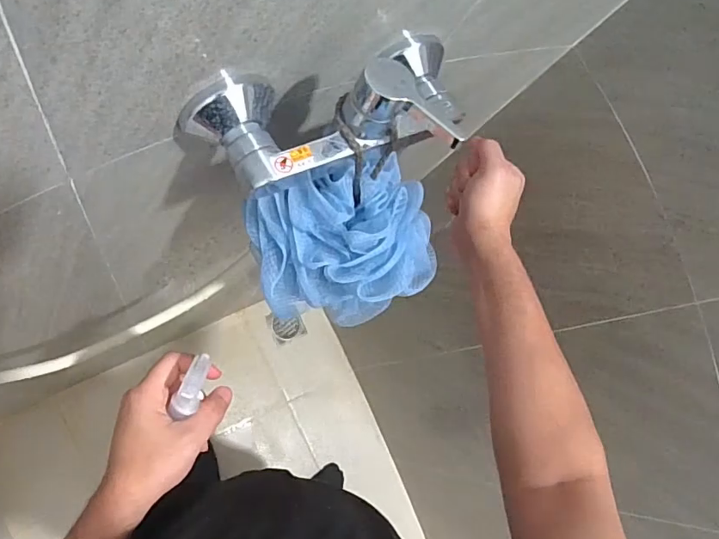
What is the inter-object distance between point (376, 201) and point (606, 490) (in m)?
0.28

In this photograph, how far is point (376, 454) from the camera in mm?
1434

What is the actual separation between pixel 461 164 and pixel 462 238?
0.281ft

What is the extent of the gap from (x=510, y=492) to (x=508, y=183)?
0.28 m

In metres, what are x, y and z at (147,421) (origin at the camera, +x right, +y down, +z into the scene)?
(-0.164, 0.116, 0.374)

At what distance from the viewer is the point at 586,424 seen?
389 mm

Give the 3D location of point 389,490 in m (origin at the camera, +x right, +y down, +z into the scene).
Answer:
(0.104, 0.626, 1.430)

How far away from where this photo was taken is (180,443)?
1.230 feet

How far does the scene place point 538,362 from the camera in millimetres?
422

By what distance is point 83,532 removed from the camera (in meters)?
0.33

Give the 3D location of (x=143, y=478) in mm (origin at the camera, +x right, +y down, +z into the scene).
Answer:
(-162, 158, 354)

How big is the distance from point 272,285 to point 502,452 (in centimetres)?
23.2

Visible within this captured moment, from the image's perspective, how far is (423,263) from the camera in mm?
414

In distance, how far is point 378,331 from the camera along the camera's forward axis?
142.5 cm

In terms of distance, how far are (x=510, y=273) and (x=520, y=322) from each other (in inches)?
1.92

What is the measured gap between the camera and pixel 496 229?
495 millimetres

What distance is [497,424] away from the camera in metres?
0.43
